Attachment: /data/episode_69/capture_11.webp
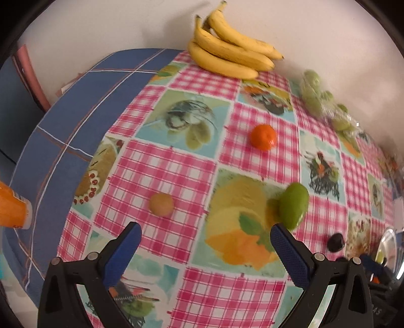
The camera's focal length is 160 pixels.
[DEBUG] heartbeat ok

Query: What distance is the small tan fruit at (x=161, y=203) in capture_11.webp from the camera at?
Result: approximately 0.15 metres
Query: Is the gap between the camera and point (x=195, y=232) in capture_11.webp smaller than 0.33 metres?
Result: yes
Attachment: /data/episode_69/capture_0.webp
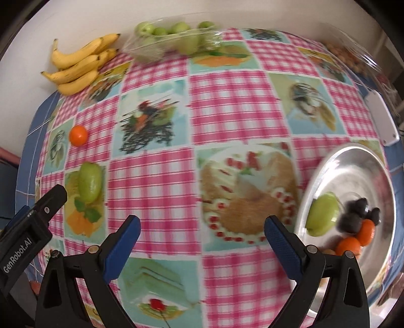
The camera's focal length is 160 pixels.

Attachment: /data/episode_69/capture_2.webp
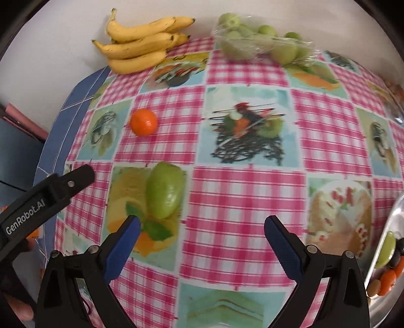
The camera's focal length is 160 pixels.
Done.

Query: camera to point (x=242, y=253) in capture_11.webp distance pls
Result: approximately 0.15 metres
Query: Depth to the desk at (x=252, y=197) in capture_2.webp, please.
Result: approximately 0.15 metres
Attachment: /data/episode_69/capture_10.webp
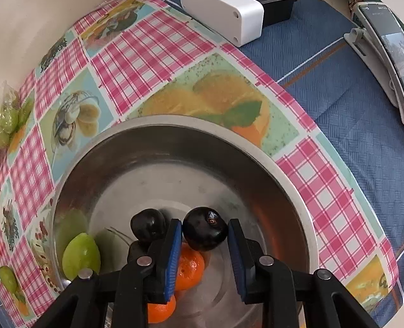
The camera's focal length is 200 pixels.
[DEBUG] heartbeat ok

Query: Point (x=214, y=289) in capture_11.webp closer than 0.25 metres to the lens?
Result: yes
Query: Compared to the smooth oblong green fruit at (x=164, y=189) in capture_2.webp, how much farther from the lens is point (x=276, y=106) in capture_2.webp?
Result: approximately 0.03 metres
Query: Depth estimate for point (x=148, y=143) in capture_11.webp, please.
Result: approximately 0.19 metres
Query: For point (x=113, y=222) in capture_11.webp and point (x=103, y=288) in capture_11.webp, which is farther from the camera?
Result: point (x=113, y=222) in capture_11.webp
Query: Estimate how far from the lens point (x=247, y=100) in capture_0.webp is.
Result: approximately 0.19 metres
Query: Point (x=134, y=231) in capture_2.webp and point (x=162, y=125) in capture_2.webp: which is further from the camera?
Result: point (x=162, y=125) in capture_2.webp
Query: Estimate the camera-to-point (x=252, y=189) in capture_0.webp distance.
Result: approximately 0.16 metres
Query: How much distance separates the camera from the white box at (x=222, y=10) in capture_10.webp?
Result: approximately 0.14 metres
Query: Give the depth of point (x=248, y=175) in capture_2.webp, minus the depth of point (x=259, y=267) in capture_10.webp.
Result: 0.08 metres
